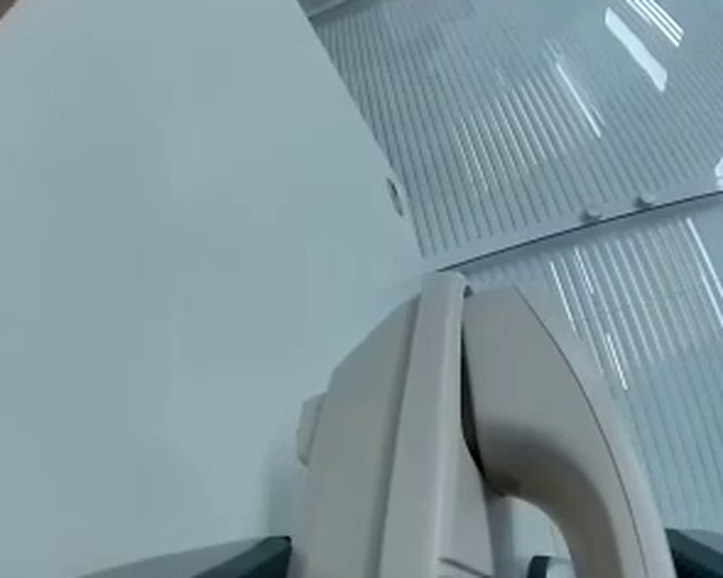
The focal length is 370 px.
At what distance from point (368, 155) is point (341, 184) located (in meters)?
0.161

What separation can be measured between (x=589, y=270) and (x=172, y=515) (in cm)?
65.4

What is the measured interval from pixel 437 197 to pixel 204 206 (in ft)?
1.996

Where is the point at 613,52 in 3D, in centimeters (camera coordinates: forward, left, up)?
(69.8, -54.1, 60.2)

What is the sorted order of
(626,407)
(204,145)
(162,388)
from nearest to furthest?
(162,388) < (204,145) < (626,407)

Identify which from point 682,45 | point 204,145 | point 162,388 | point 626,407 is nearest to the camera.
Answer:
point 162,388

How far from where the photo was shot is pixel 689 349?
0.442m

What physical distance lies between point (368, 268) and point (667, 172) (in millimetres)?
612

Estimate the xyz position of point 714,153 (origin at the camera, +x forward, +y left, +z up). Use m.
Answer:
(0.515, -0.661, 0.316)

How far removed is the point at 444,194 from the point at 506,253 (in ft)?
0.597

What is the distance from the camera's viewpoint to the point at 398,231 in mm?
573

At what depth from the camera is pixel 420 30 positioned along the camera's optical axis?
975 mm

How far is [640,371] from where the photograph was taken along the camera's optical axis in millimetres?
470

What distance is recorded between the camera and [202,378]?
14.8cm

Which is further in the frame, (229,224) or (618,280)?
(618,280)

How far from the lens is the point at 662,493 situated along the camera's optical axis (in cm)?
38.4

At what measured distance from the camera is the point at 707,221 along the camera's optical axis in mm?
491

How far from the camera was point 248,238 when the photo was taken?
21.3cm

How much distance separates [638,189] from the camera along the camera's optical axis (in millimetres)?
557

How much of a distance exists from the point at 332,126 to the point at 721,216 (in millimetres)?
678

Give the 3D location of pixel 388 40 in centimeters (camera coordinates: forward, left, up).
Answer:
(100.9, -3.7, 70.8)

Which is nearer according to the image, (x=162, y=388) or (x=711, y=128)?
(x=162, y=388)

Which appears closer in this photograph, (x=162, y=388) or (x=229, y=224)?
(x=162, y=388)
